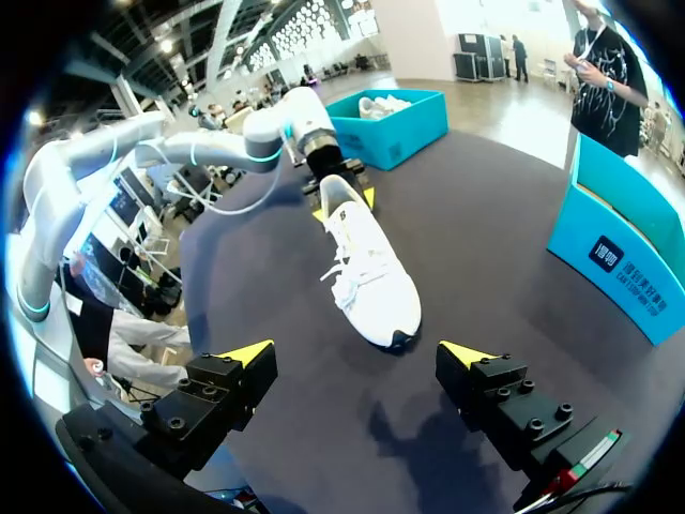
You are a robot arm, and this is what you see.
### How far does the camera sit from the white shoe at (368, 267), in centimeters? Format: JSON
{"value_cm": 28}

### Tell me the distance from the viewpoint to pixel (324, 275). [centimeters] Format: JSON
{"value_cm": 39}

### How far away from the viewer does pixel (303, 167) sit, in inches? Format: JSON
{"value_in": 27}

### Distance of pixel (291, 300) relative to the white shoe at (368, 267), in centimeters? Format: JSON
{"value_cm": 18}

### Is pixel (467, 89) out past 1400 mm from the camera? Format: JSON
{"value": true}

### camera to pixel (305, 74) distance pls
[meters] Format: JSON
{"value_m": 5.22}

